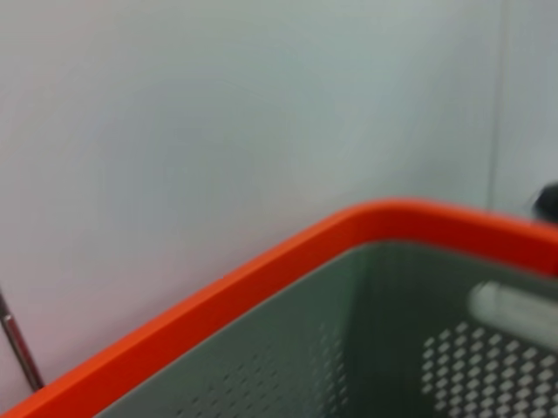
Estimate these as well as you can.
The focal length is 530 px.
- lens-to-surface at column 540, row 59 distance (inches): 20
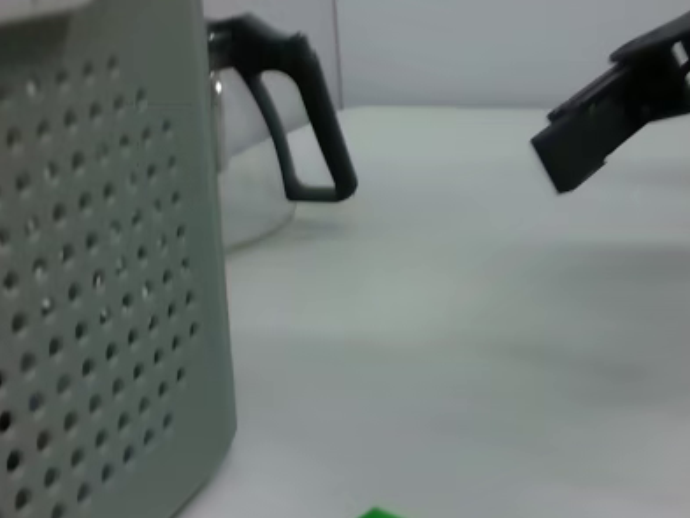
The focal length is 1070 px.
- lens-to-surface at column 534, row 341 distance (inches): 17
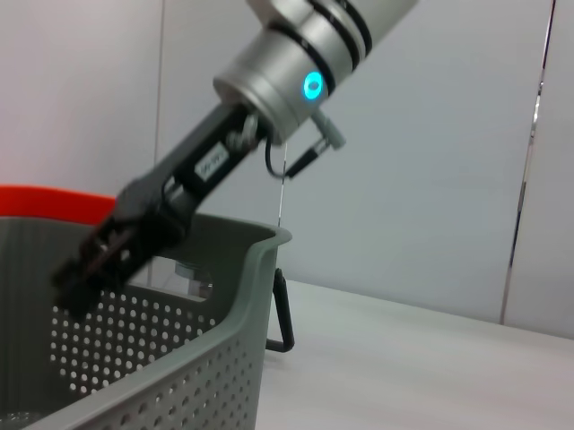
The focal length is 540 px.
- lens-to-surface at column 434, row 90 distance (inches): 34
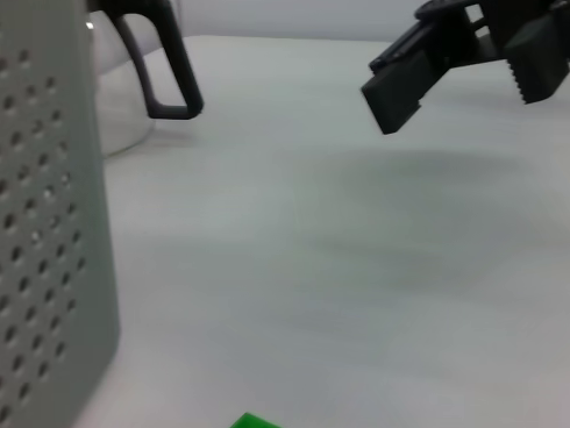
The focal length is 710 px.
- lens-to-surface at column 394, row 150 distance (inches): 19
